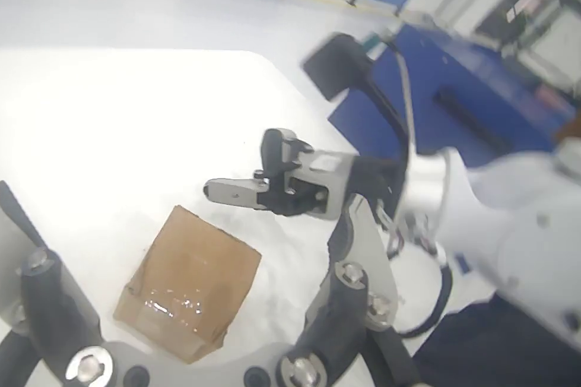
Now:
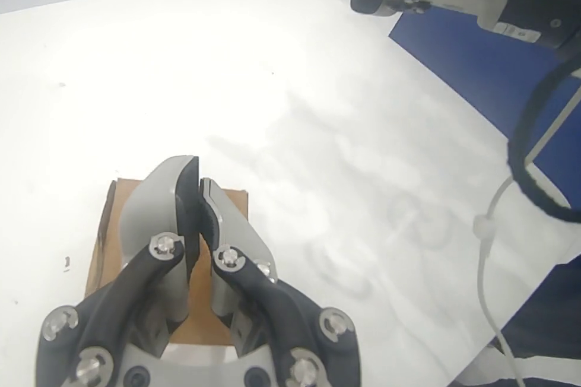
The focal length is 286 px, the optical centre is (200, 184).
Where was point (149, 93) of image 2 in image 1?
[144, 147]
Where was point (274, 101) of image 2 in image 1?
[245, 167]
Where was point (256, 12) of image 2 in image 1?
[231, 87]
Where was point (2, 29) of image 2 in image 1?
[3, 63]
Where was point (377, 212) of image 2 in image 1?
[320, 264]
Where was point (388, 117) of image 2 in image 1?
hidden
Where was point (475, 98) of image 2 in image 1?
hidden
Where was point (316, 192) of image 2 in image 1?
[276, 245]
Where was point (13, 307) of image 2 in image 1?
hidden
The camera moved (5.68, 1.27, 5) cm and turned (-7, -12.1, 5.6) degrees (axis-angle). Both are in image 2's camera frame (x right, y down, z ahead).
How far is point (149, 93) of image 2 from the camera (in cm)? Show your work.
In image 1: (144, 147)
Lens distortion: small
Without the rotation = (144, 147) rotated by (7, 12.1, -5.6) degrees = (199, 115)
Disparity in x = 199 − 149 = 50 px
Pixels from centre = 199 − 200 = -1 px
Depth = (focal length × move right − pixels from centre × move ahead) / disparity = (286 × 5.68 − (-1) × 5) / 50 = (1624.48 − (-5)) / 50 = 1629.48 / 50 = 32.6 cm
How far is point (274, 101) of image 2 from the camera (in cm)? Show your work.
In image 1: (245, 167)
Lens distortion: small
Without the rotation = (245, 167) rotated by (7, 12.1, -5.6) degrees = (307, 122)
Disparity in x = 307 − 274 = 33 px
Pixels from centre = 307 − 200 = 107 px
Depth = (focal length × move right − pixels from centre × move ahead) / disparity = (286 × 5.68 − 107 × 5) / 33 = (1624.48 − 535) / 33 = 1089.48 / 33 = 33.0 cm
